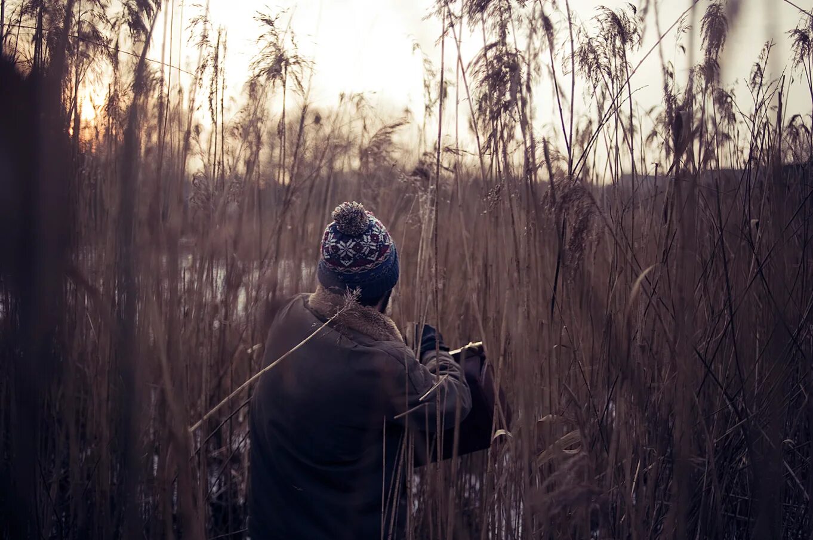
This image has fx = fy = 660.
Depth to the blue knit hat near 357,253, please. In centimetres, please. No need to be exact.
That's 183 cm.
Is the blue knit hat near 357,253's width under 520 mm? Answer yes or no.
Yes.
